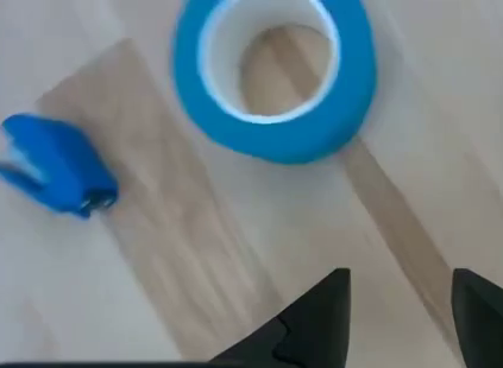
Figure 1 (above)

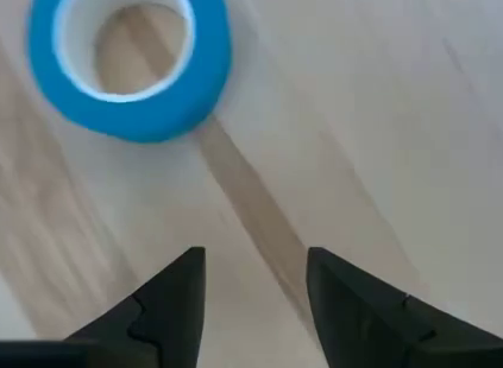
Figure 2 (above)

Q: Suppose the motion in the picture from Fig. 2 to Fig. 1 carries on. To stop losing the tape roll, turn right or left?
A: right
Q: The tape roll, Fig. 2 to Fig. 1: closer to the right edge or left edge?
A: right edge
